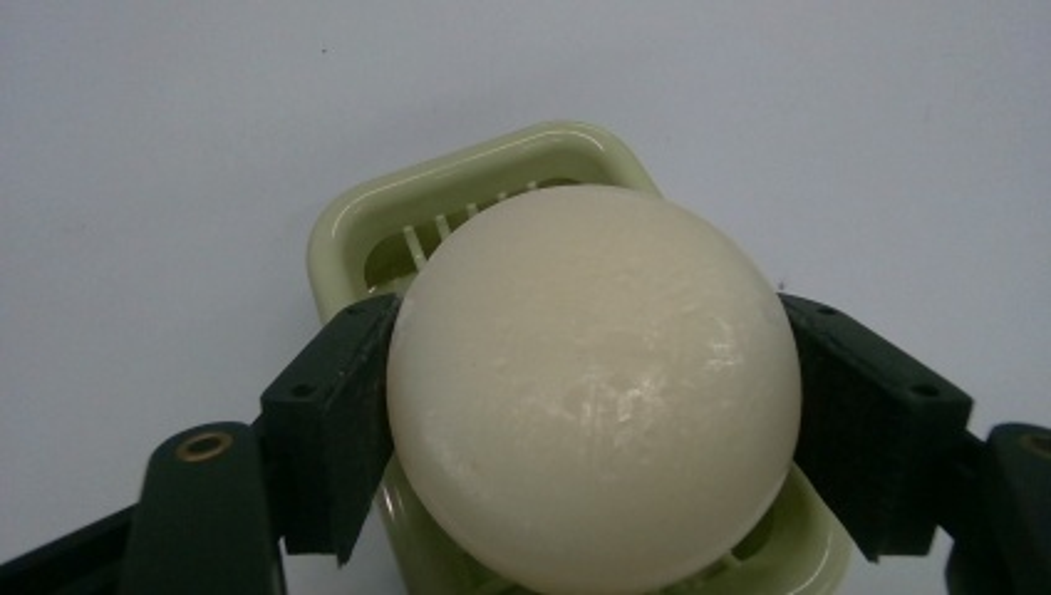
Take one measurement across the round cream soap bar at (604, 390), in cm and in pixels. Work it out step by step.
Physical size ≈ 6.0 cm
Opposite edges: (387, 390), (799, 390)
Apparent size = 799 - 387 = 412 px
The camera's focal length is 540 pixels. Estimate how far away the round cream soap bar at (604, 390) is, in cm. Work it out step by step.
Depth = focal length * physical size / apparent size = 540 * 6.0 / 412 = 7.9 cm
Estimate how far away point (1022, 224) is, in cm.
16.8
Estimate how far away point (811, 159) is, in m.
0.177
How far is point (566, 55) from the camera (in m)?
0.194
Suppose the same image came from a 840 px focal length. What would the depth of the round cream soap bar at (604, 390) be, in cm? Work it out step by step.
Depth = focal length * physical size / apparent size = 840 * 6.0 / 412 = 12.2 cm
